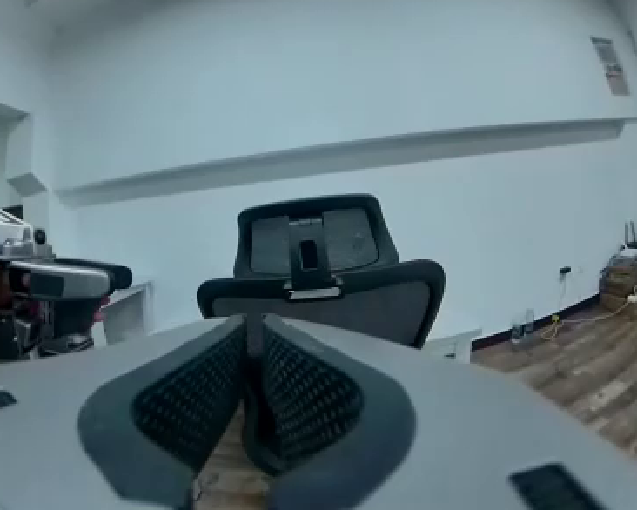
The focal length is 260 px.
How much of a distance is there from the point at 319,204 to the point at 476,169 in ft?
4.803

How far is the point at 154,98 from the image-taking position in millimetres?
1247

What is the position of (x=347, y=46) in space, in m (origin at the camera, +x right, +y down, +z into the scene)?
(0.236, -1.212, 1.271)

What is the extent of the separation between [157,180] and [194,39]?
1.001 m

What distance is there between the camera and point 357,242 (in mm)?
543

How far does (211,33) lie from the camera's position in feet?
3.888

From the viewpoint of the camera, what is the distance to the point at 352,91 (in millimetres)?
1329

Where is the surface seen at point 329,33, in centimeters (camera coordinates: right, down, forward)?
(13.8, -130.5, 124.8)

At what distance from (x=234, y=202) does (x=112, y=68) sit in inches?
54.12

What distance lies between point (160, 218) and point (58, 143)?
1.096 meters

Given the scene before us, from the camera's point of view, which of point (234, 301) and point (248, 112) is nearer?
point (234, 301)

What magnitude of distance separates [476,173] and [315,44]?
1260 millimetres

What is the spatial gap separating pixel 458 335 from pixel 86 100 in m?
2.451

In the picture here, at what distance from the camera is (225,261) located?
1603 mm

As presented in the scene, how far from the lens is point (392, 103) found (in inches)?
53.35

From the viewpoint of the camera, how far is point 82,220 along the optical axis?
4.899 feet

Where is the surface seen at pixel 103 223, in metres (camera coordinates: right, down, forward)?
(-1.540, -0.148, 1.510)

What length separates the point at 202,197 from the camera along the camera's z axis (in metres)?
1.501

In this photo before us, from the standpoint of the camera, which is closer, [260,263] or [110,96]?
[260,263]

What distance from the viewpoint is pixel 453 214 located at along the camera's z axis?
156.7cm

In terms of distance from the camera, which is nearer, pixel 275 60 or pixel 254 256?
pixel 254 256
